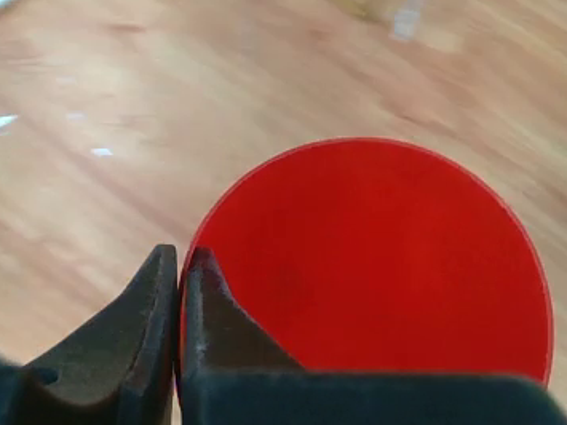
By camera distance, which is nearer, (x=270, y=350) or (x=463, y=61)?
(x=270, y=350)

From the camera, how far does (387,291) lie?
0.167 metres

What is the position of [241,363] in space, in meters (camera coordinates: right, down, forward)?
(-0.006, 0.019, 0.081)

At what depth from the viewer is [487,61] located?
1.147 feet

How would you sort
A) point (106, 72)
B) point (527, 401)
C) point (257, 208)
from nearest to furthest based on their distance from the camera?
point (527, 401) < point (257, 208) < point (106, 72)

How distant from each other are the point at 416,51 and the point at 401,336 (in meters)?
0.223

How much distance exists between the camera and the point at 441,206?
159mm

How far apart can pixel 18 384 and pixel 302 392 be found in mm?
16

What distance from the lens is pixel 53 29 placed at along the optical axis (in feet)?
1.127

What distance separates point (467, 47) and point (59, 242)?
0.255 metres

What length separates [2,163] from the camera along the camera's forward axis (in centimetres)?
34.9

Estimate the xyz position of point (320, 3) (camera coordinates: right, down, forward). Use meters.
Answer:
(0.020, -0.116, 0.346)

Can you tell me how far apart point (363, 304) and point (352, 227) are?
2.1 centimetres

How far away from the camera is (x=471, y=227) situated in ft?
0.516

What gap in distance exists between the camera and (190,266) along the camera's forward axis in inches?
5.11

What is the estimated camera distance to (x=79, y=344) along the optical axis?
3.40 inches

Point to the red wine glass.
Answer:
(376, 259)

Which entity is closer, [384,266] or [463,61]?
[384,266]
